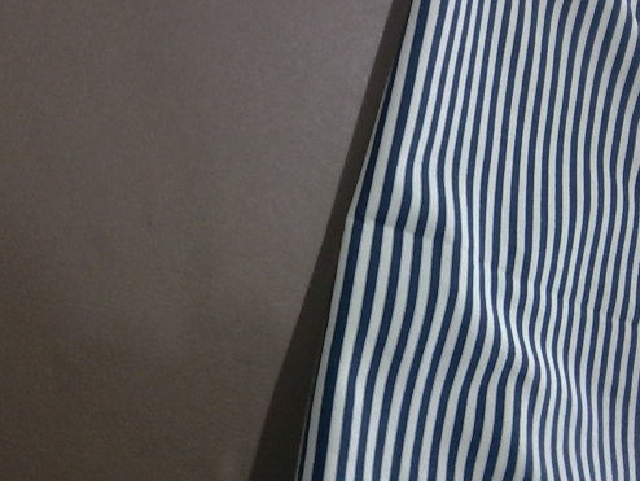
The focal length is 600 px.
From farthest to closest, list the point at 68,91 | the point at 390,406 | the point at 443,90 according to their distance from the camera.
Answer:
the point at 443,90, the point at 390,406, the point at 68,91

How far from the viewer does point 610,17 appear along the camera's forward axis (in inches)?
8.90

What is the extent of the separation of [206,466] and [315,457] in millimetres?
29

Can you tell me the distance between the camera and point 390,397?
17.5 centimetres

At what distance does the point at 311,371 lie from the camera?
0.169 meters

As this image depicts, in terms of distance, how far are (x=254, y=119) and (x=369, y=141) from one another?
3.7 cm

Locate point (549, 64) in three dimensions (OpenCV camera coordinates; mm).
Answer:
(82, -63, 218)

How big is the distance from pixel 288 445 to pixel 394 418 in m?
0.032

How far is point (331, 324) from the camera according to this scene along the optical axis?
0.172 meters

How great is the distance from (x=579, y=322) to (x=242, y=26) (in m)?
0.149

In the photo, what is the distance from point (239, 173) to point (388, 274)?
0.053m

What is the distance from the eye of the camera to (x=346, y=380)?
6.69 inches

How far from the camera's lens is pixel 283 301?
167 millimetres

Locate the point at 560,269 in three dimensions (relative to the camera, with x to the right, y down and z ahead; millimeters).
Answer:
(81, 10, 209)

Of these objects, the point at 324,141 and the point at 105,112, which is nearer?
the point at 105,112

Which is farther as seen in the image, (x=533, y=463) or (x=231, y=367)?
(x=533, y=463)

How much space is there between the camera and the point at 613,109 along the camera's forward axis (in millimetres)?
230

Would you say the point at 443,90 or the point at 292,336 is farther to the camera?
the point at 443,90

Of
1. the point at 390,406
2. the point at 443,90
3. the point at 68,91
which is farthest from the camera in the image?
the point at 443,90

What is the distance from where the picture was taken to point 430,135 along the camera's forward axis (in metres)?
0.192

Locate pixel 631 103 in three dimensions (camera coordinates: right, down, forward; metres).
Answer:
(0.117, -0.052, 0.231)

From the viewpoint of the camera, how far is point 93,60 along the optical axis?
0.501 feet
